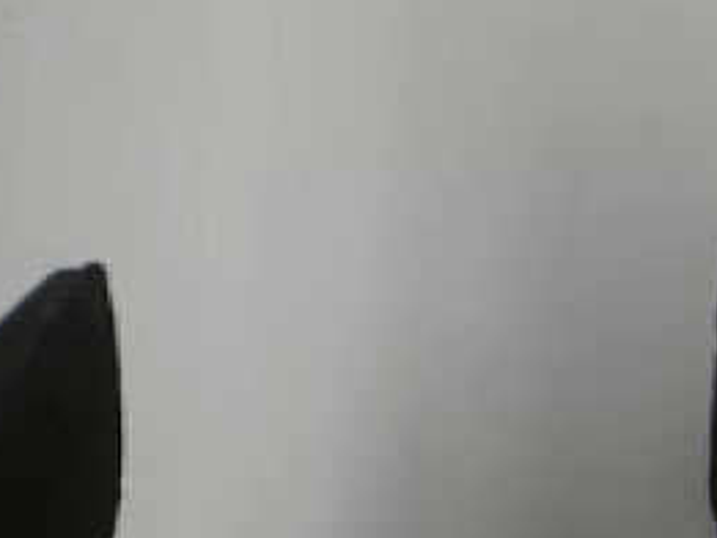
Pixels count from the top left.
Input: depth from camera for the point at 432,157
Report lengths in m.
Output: approximately 0.367 meters
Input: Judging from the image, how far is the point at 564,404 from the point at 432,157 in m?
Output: approximately 0.076 meters
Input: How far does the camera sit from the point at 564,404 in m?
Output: approximately 0.339 meters
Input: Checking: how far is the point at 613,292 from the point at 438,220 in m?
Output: approximately 0.050 meters
